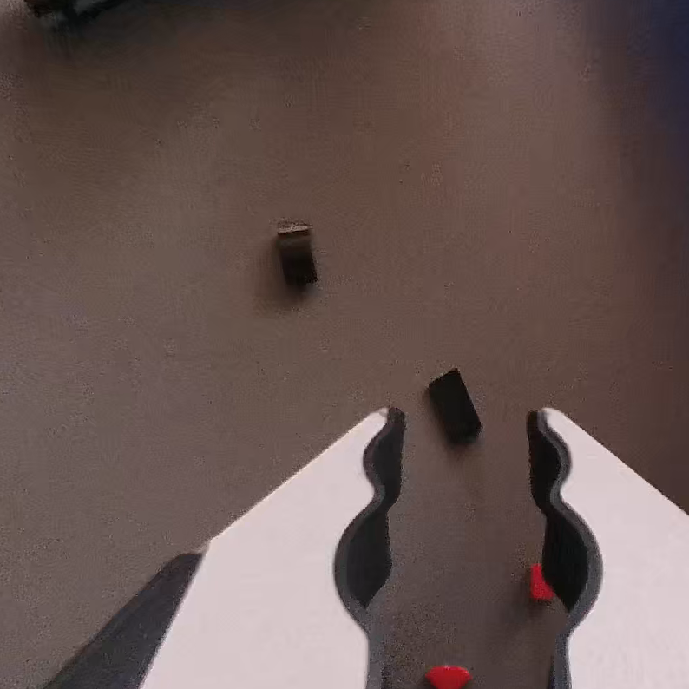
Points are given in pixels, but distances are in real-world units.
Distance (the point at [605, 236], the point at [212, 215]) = 10.3 centimeters
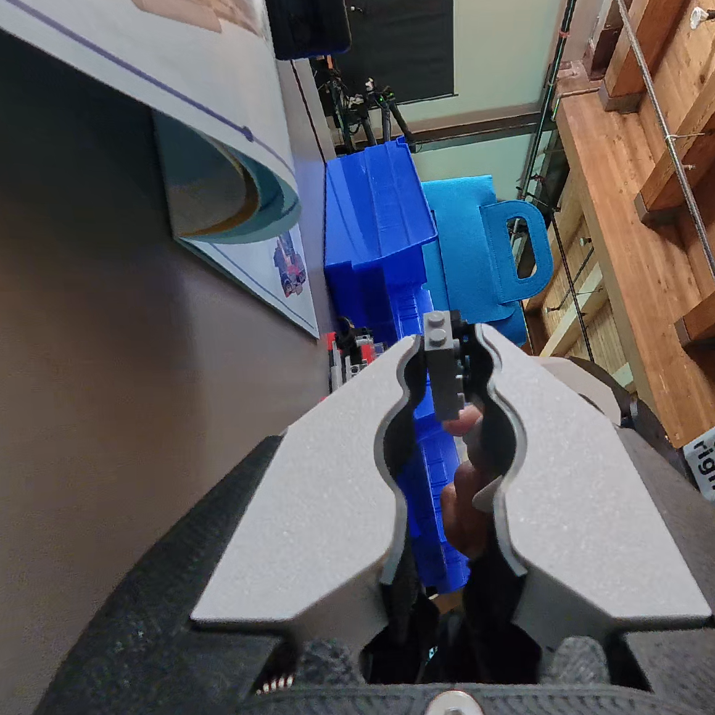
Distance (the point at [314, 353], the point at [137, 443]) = 21.9 centimeters
